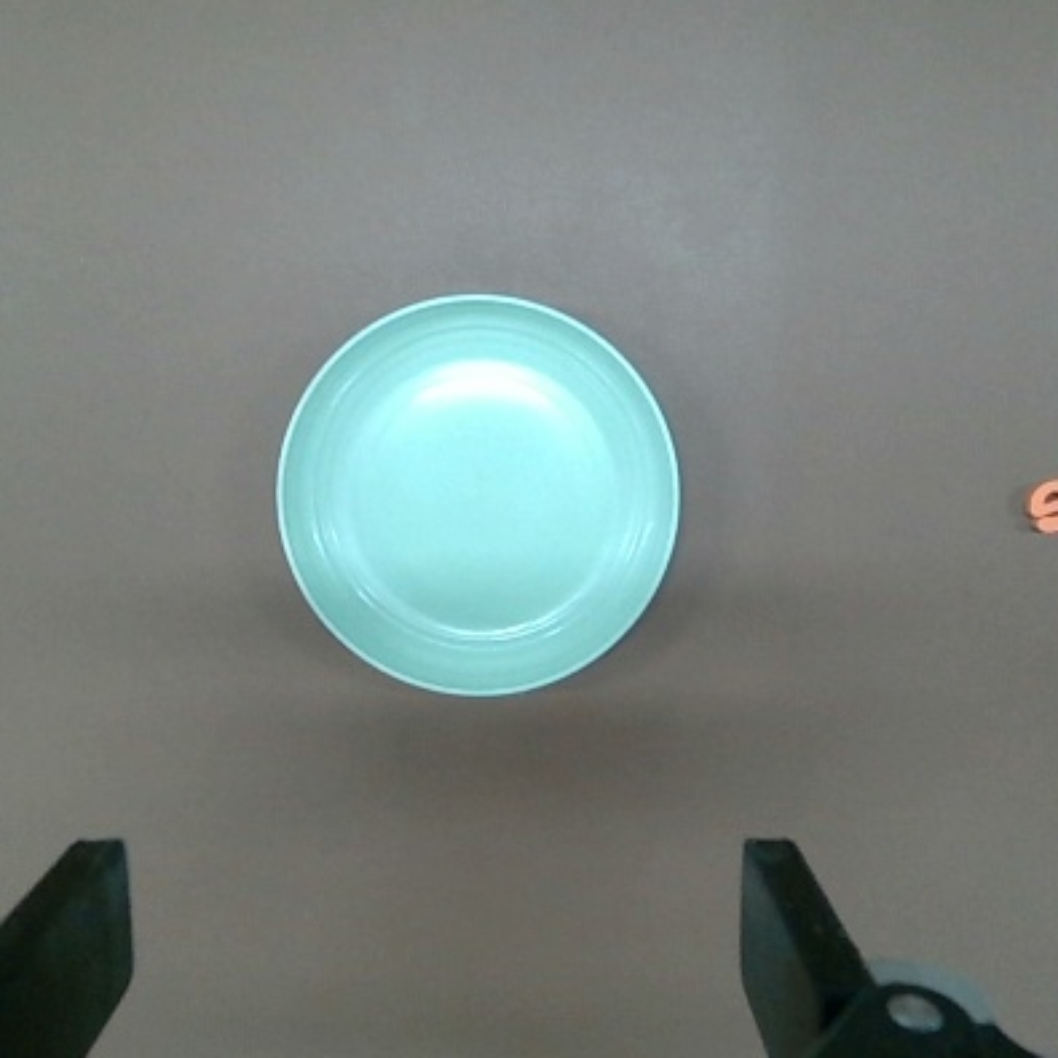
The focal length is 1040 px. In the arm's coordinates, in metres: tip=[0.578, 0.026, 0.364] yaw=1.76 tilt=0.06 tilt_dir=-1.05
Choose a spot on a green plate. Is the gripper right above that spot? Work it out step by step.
Green plate: at (480, 478)
Where the gripper would land: (523, 514)
Gap right in the image: about -0.022 m
Gap up in the image: about 0.019 m
Image right, in the arm's axes = (cos(yaw), sin(yaw)) = (cos(1.76), sin(1.76)) = (-0.188, 0.982)
Image up, in the arm's axes = (-sin(yaw), cos(yaw)) = (-0.982, -0.188)
Move = gap right * image right + gap up * image up = -0.022 * (-0.188, 0.982) + 0.019 * (-0.982, -0.188) = (-0.015, -0.025) m
Goal = tip + move = (0.578, 0.026) + (-0.015, -0.025) = (0.563, 0.001) m
Distance to move = sqrt((-0.015)^2 + (-0.025)^2) = 0.029 m
Lined up (within 0.02 m)? 0.029 >= 0.02, so no
